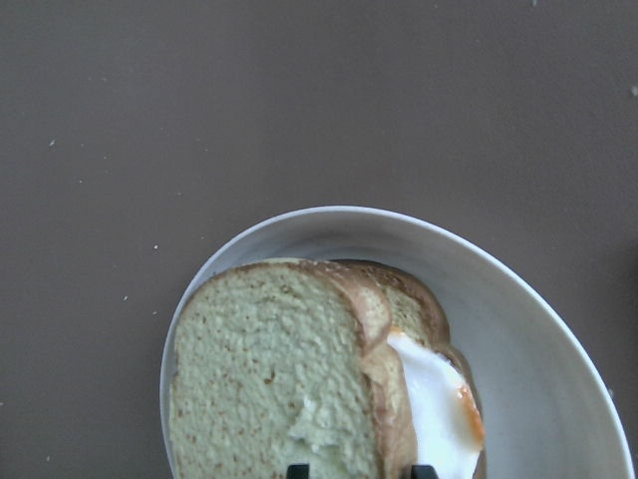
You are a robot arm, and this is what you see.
In terms of distance from the camera, does the egg at 434,395 exceed point 27,144? Yes or no?
no
How far into the scene is point 9,315, counting from the camera, in mm?
Maybe 334 mm.
How much distance separates the camera from point 478,406, in mm?
183 mm or so.
Could you check if point 470,398 is closer to the camera than 100 mm? Yes or no?
no
Which is closer to the camera if you compare point 196,178 and point 539,87?
Point 539,87 is nearer the lens.
i need the depth for point 39,356
In mm, please.
Looks like 321 mm.
Quick check: how far is the egg at 434,395 from point 478,406, in mm?
Roughly 32 mm in a straight line.
Calculate the distance from point 196,178 to point 27,144. In mm, please.
149 mm
